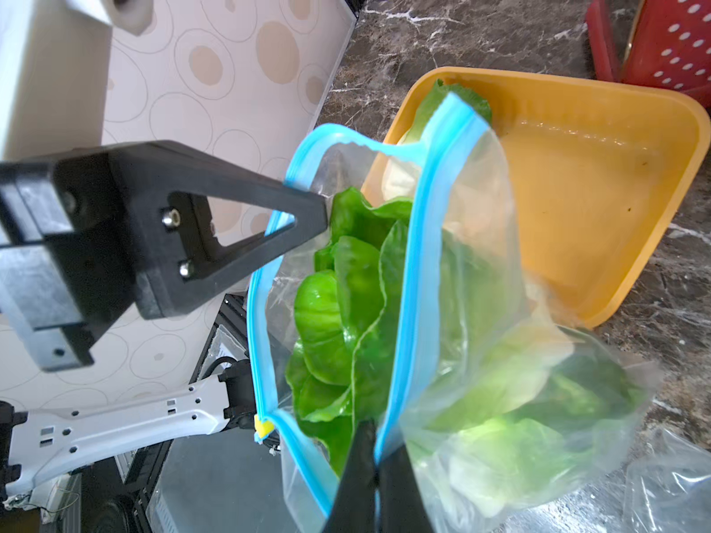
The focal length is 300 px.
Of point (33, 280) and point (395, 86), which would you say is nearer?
point (33, 280)

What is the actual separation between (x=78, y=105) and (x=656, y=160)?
0.485 metres

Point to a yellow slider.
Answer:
(264, 426)

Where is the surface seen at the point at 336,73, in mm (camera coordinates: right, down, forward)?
(-39, -410, 678)

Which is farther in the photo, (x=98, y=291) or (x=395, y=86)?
(x=395, y=86)

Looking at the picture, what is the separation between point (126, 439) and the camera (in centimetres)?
36.4

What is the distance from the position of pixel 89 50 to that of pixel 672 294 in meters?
0.474

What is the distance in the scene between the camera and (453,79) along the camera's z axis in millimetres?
420

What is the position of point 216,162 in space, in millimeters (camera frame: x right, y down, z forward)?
(-61, -43, 138)

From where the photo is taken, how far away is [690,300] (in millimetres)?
279

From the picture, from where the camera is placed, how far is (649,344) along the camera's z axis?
291 mm

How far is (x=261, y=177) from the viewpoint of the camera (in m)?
0.141

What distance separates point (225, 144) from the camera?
25.17 inches

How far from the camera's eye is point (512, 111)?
0.406 meters

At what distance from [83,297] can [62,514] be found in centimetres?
145.5

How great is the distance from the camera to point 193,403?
1.345 ft

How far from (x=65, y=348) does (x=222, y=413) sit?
1.176 feet

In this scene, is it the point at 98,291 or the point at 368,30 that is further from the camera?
the point at 368,30
